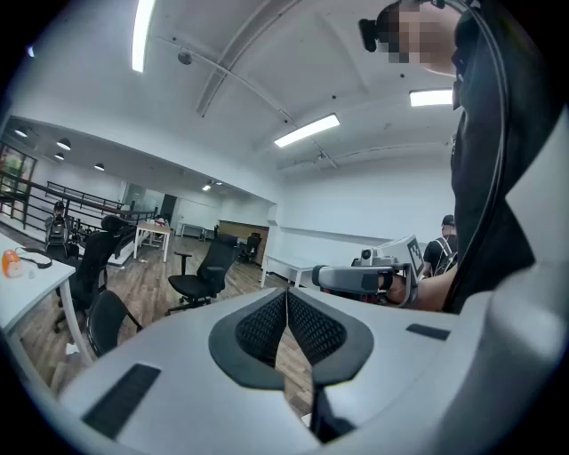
- The spot at column 345, row 114 — depth?
- 1.71 m
- The spot at column 364, row 226 — depth?
- 2.39 m
- The spot at column 184, row 280 — depth?
- 1.29 m
- The spot at column 240, row 145 — depth?
- 3.05 m
- The spot at column 256, row 267 — depth?
- 4.33 m
